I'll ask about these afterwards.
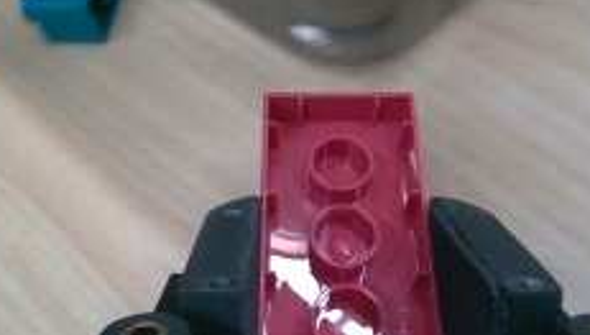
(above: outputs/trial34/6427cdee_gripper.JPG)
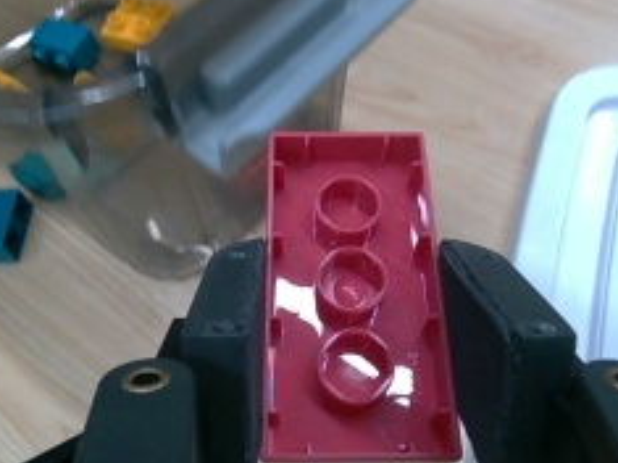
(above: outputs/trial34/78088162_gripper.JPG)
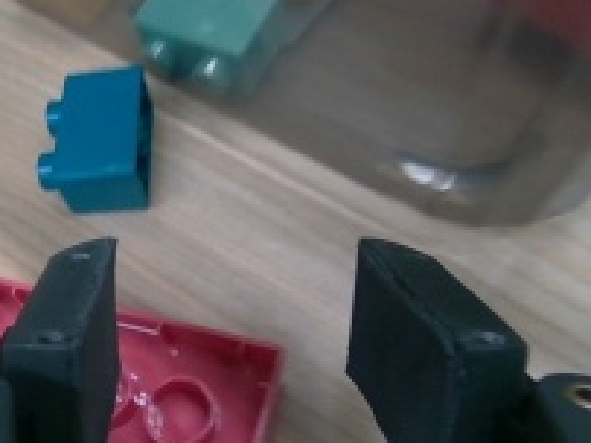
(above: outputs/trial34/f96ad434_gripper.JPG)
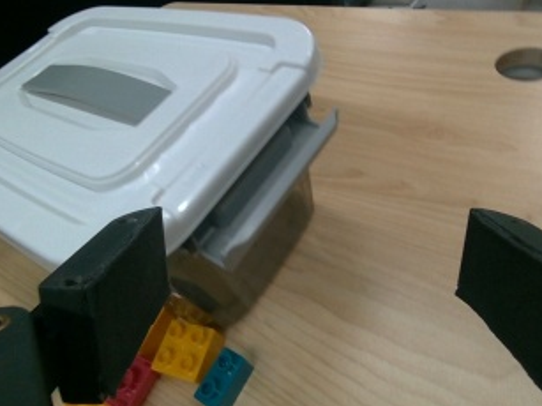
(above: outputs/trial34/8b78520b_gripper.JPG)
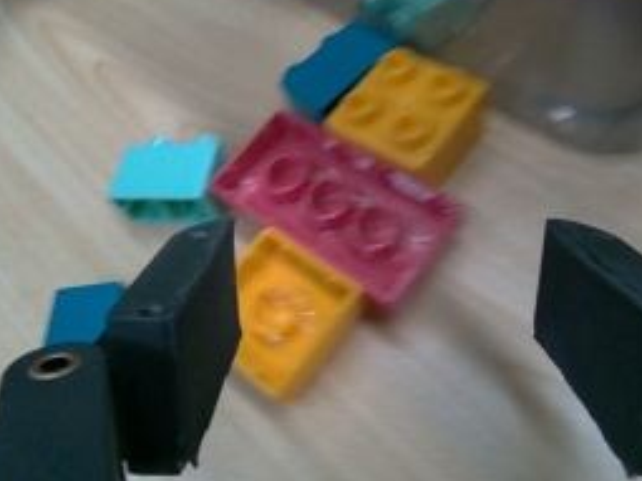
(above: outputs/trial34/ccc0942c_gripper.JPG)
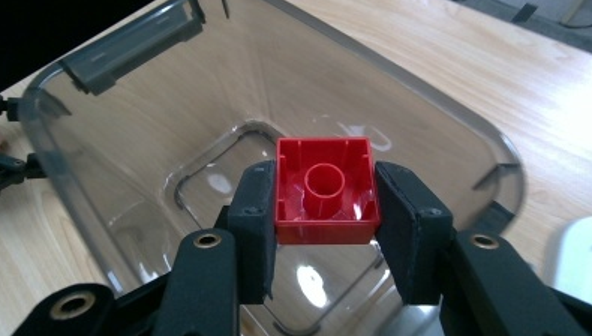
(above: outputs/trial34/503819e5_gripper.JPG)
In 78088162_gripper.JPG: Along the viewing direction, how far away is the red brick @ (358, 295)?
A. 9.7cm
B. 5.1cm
A
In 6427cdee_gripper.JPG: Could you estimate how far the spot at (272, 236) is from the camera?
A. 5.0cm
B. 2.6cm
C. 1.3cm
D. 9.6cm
D
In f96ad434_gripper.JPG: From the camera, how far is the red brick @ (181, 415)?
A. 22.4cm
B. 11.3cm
B
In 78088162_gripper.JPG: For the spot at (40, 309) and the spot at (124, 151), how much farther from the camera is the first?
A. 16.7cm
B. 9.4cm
B
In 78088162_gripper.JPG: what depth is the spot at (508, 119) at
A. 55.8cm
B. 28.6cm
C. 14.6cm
B
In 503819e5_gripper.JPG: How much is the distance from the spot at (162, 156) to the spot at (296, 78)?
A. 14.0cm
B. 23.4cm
A
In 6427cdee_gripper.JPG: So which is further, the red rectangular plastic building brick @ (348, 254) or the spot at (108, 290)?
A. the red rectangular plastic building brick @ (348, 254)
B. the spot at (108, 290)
B
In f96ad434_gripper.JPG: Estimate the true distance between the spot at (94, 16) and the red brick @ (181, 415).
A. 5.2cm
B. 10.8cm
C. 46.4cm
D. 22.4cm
B
